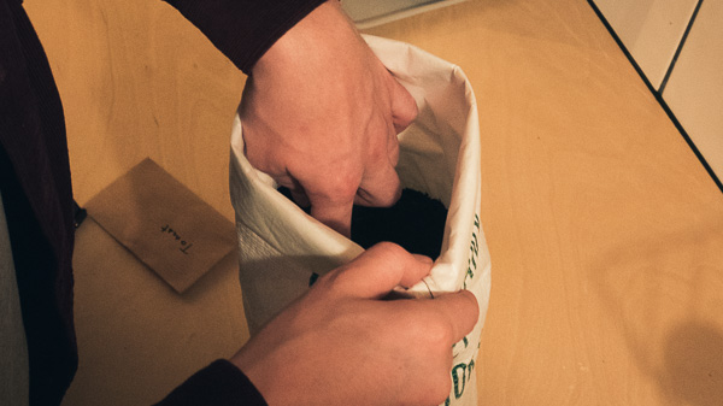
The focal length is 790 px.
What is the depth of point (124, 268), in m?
0.603
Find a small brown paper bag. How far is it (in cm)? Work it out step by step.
Location: (164, 224)
Endpoints: (107, 187), (219, 260)
Size in the image = √((219 - 107)² + (260 - 187)²) = 134 px
Physical size ≈ 10.5 cm
Depth = focal length × physical size / size in the image = 790 × 10.5 / 134 = 61.9 cm
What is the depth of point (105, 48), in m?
0.685
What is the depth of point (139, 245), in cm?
60.8
